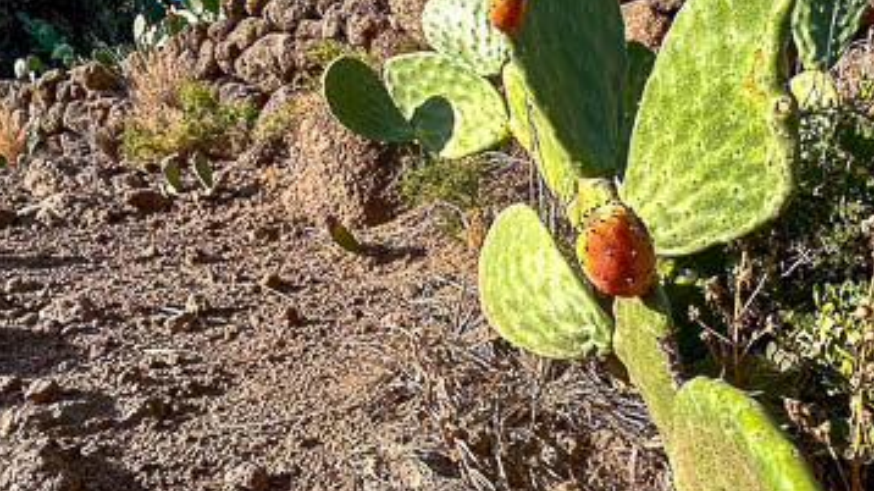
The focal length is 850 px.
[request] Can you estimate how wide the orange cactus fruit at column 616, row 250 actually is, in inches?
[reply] 2.2 inches
